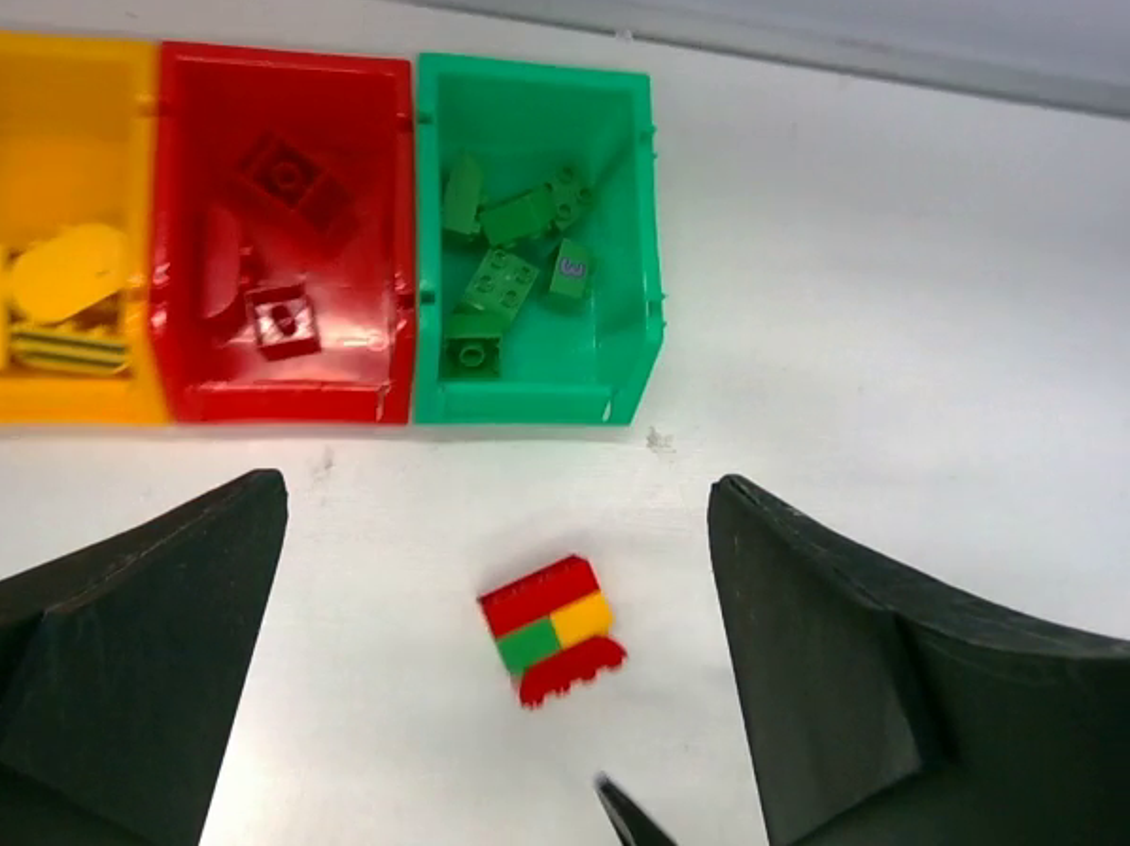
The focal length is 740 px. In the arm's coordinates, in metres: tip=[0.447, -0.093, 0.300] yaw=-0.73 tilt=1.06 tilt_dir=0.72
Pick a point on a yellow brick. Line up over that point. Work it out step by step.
Yellow brick: at (586, 618)
Going straight down, the gripper lands at: (409, 511)
Offset right in the picture ≈ 0.094 m
Offset up in the picture ≈ -0.057 m
Picture right, in the arm's axes = (cos(yaw), sin(yaw)) = (cos(-0.73), sin(-0.73)) = (0.745, -0.667)
Picture up, in the arm's axes = (-sin(yaw), cos(yaw)) = (0.667, 0.745)
Move = offset right × picture right + offset up × picture up = 0.094 × (0.745, -0.667) + (-0.057) × (0.667, 0.745) = (0.032, -0.105) m
New position = tip + move = (0.447, -0.093) + (0.032, -0.105) = (0.479, -0.198) m
Length of the move = √(0.032² + (-0.105)²) = 0.110 m
Lined up to begin with (within 0.02 m)? 0.110 ≥ 0.02, so no
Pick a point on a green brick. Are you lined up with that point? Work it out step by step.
Green brick: at (528, 646)
Going straight down, the gripper lands at: (409, 511)
Offset right in the picture ≈ 0.062 m
Offset up in the picture ≈ -0.071 m
Picture right, in the arm's axes = (cos(yaw), sin(yaw)) = (cos(-0.73), sin(-0.73)) = (0.745, -0.667)
Picture up, in the arm's axes = (-sin(yaw), cos(yaw)) = (0.667, 0.745)
Move = offset right × picture right + offset up × picture up = 0.062 × (0.745, -0.667) + (-0.071) × (0.667, 0.745) = (-0.001, -0.094) m
New position = tip + move = (0.447, -0.093) + (-0.001, -0.094) = (0.446, -0.187) m
Length of the move = √((-0.001)² + (-0.094)²) = 0.094 m
Lined up (within 0.02 m)? 0.094 ≥ 0.02, so no
